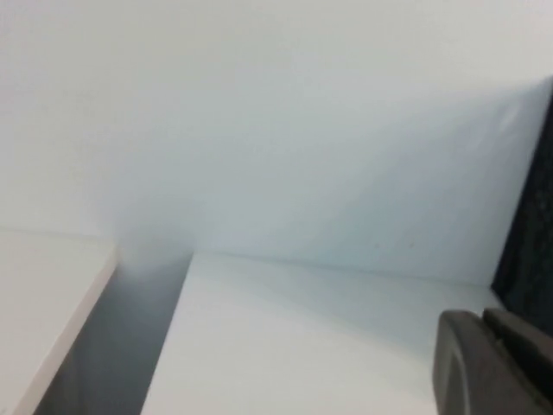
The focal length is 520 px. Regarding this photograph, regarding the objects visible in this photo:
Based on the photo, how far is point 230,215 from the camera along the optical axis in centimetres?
61.4

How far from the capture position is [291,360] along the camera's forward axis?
0.489 m

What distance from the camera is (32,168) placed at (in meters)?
0.590

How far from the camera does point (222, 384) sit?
0.449m

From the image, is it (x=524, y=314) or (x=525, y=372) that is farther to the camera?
(x=524, y=314)

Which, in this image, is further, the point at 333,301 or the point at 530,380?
the point at 333,301

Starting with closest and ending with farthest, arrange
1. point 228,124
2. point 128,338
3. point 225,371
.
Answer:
point 225,371 < point 228,124 < point 128,338

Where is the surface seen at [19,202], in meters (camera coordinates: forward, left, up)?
(0.611, 0.295, 0.014)

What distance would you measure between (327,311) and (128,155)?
0.915 feet

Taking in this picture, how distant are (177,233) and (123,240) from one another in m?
0.067

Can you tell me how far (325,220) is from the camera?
0.615 metres

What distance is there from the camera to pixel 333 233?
0.623 metres

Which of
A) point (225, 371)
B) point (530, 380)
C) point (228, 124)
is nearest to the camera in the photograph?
point (530, 380)

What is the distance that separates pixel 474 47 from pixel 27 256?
0.526m

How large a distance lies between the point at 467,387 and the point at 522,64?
1.734ft

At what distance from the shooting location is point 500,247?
2.059 ft

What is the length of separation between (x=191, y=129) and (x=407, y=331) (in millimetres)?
316

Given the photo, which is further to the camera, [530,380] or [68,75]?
[68,75]

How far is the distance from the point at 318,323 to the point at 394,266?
0.149 m

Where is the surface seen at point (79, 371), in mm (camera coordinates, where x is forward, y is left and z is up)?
(727, 268, -217)

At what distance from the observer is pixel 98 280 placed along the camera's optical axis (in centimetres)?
57.8

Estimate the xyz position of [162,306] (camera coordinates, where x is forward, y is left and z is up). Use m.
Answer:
(0.675, 0.142, -0.119)

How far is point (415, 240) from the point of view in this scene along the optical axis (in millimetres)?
625
